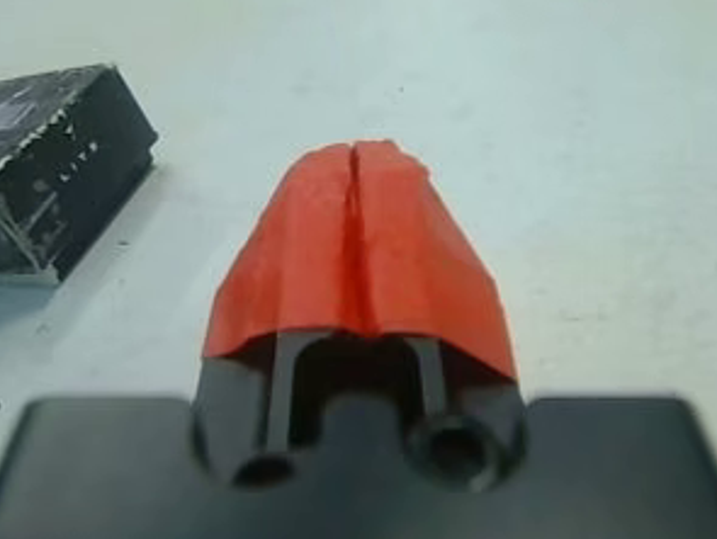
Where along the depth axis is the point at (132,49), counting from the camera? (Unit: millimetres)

276 millimetres

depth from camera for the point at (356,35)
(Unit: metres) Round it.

0.23 metres

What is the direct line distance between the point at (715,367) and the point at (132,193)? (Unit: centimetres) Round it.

15 centimetres

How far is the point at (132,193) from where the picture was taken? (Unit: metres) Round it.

0.20 metres

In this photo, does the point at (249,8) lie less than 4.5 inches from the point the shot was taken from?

No

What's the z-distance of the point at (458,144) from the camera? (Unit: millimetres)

175 millimetres

